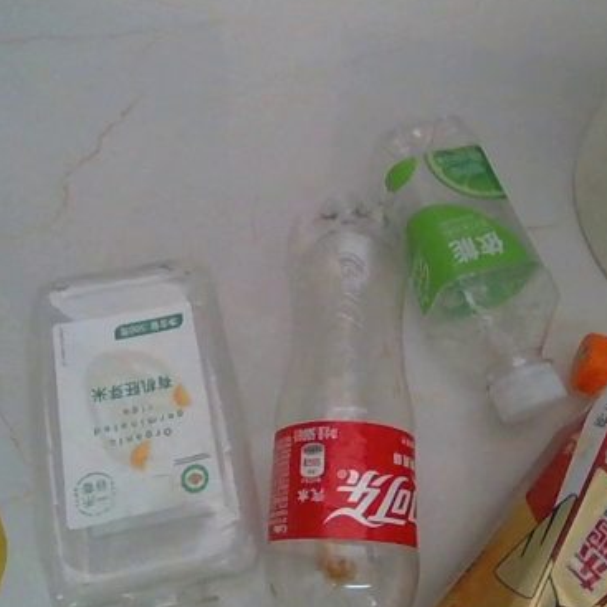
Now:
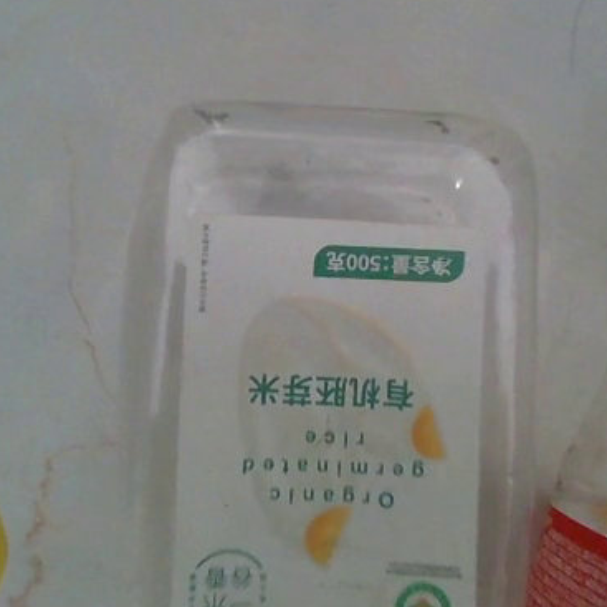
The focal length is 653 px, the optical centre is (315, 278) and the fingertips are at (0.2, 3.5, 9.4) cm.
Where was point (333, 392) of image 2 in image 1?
[133, 389]
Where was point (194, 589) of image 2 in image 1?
[77, 495]
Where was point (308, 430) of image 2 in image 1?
[124, 409]
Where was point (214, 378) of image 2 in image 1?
[74, 394]
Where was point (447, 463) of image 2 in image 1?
[193, 406]
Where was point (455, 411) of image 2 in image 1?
[192, 382]
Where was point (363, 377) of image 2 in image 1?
[146, 378]
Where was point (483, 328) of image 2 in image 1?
[197, 343]
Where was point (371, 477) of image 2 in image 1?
[158, 422]
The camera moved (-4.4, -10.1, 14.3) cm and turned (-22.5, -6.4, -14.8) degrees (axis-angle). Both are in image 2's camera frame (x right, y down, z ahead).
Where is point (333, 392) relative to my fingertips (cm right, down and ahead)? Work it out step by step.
Match in image 1: (133, 389)
Lens distortion: small
Without the rotation = (133, 389) rotated by (22.5, 6.4, 14.8) degrees = (218, 91)
Parallax in y = 91 - 392 = -301 px
Pixels from centre = 91 - 278 = -187 px
Depth = (focal length * move down - pixels from centre * move ahead) / parallax = (653 * (-10.1) - (-187) * 14.3) / (-301) = (-6595.3 - (-2674.1)) / (-301) = -3921.2 / (-301) = 13.0 cm
Right of the camera = (x - centre x) * depth / focal length = (333 - 315) * 13.0 / 653 = 0.4 cm
Down from the camera = (y - centre y) * depth / focal length = (392 - 278) * 13.0 / 653 = 2.3 cm
Offset = (right, down, depth) - fingertips = (0.4, 2.3, 13.0) - (0.2, 3.5, 9.4) = (0.2, -1.2, 3.6) cm
Is that point where the fingertips would close? no
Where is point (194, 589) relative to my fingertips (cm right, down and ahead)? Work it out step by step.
Match in image 1: (77, 495)
Lens distortion: small
Without the rotation = (77, 495) rotated by (22.5, 6.4, 14.8) degrees = (151, 177)
Parallax in y = 177 - 589 = -412 px
Pixels from centre = 177 - 278 = -101 px
Depth = (focal length * move down - pixels from centre * move ahead) / parallax = (653 * (-10.1) - (-101) * 14.3) / (-412) = (-6595.3 - (-1444.3)) / (-412) = -5151 / (-412) = 12.5 cm
Right of the camera = (x - centre x) * depth / focal length = (194 - 315) * 12.5 / 653 = -2.3 cm
Down from the camera = (y - centre y) * depth / focal length = (589 - 278) * 12.5 / 653 = 6.0 cm
Offset = (right, down, depth) - fingertips = (-2.3, 6.0, 12.5) - (0.2, 3.5, 9.4) = (-2.5, 2.5, 3.1) cm
Is that point where the fingertips would close? no
